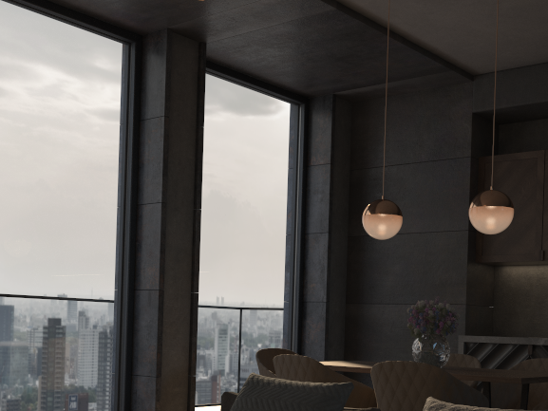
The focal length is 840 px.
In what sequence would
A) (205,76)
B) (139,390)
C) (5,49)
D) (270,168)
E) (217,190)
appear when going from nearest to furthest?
(5,49) → (139,390) → (205,76) → (217,190) → (270,168)

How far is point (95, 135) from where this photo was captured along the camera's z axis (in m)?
5.85

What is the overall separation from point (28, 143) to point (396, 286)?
3.28m

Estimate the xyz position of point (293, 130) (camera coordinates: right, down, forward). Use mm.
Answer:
(176, -642, 7490)

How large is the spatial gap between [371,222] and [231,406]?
6.06ft

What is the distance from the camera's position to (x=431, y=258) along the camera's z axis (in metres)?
6.96

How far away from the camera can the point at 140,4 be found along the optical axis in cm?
562

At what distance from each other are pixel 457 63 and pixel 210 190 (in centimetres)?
215

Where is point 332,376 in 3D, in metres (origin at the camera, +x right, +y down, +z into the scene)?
(0.29, 0.85, 4.11)

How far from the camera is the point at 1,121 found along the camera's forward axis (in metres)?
5.31

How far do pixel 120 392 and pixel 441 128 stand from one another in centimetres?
339

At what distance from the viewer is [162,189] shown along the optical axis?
5868 mm

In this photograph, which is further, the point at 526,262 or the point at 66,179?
the point at 526,262

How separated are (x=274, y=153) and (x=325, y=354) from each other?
5.82 ft

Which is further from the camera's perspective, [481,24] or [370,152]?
[370,152]

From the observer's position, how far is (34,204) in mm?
5428

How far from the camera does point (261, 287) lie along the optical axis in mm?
7021

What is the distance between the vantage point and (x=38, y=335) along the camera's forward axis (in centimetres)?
535

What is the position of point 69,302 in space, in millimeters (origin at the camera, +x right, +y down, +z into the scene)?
(-1354, 642, 5560)

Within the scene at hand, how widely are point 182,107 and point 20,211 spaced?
1.42m

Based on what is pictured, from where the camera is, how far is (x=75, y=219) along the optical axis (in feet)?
18.6

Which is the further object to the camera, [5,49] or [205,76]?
[205,76]

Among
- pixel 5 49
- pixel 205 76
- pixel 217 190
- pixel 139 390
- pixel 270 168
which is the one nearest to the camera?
pixel 5 49
